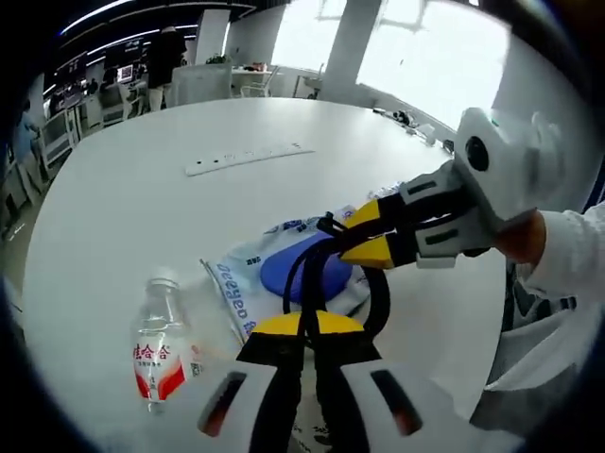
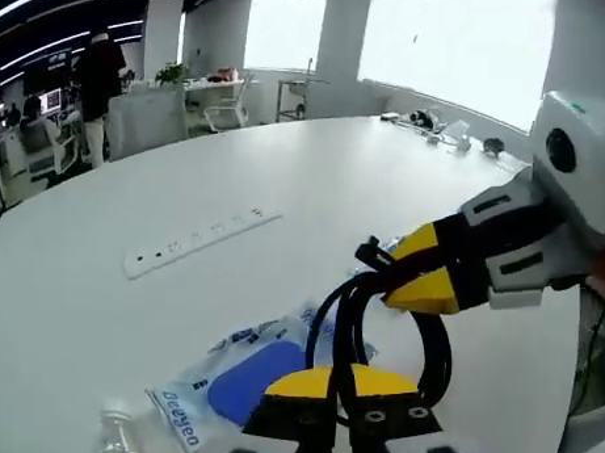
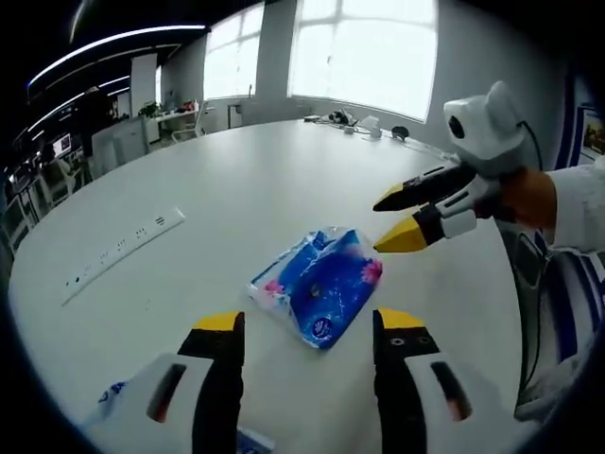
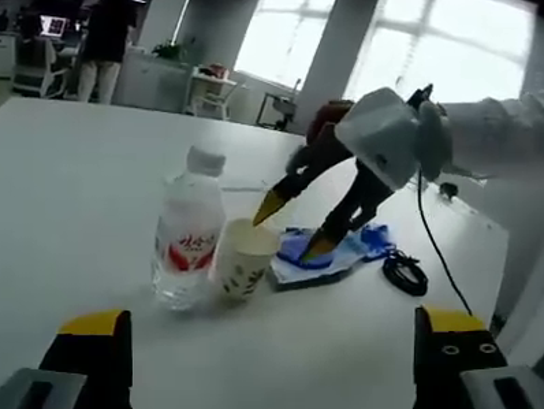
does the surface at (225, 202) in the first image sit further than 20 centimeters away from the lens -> Yes.
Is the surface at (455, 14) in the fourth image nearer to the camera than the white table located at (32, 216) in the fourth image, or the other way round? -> The white table located at (32, 216) in the fourth image.
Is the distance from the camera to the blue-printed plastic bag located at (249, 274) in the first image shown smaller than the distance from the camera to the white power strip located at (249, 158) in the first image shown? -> Yes.
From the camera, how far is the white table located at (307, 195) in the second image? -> 58.6 centimeters.
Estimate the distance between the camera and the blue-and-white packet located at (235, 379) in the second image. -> 23.7 centimeters.
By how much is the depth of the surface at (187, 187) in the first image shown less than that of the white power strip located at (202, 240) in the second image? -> 16.3 centimeters.
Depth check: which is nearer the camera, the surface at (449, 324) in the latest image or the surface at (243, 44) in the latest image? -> The surface at (449, 324) in the latest image.
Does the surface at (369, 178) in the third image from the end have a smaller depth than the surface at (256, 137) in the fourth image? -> Yes.
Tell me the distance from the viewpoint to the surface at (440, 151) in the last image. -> 18.4 centimeters.
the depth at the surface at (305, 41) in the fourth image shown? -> 337.4 centimeters.
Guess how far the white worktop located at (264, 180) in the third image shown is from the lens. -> 41.8 centimeters.
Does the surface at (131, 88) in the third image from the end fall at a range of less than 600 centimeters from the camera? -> Yes.
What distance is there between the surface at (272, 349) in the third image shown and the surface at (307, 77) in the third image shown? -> 270.6 centimeters.
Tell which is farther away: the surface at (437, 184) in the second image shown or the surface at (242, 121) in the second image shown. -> The surface at (242, 121) in the second image shown.
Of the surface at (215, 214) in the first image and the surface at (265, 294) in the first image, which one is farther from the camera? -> The surface at (215, 214) in the first image.
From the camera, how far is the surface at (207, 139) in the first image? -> 39.5 centimeters.
